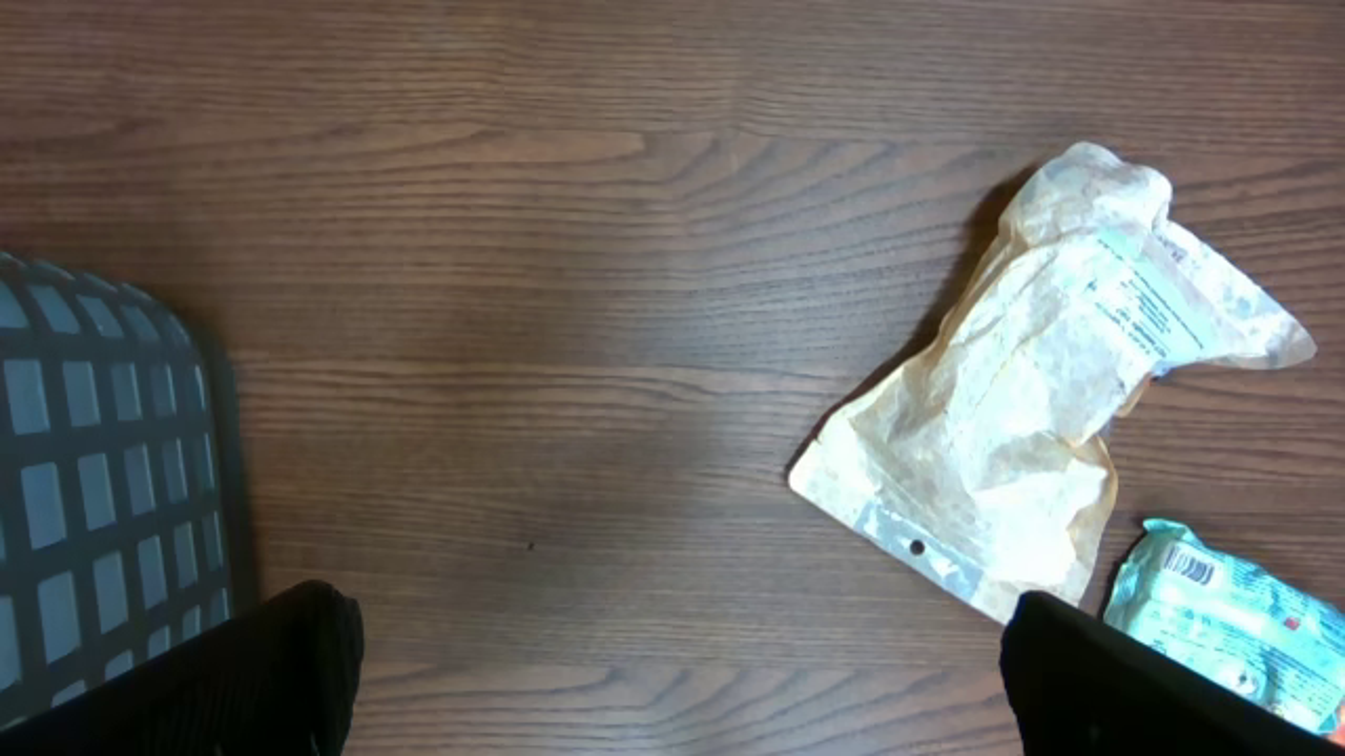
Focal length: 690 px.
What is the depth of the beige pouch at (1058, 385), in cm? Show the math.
True span ≈ 21.0 cm
Edges: (897, 557), (1197, 239)
Span in pixels = √((1197 - 897)² + (557 - 239)²) = 437 px
Depth = focal length × true span / span in pixels = 690 × 21.0 / 437 = 33.2 cm
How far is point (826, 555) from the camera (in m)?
0.367
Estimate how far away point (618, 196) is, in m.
0.360
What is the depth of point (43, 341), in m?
0.222
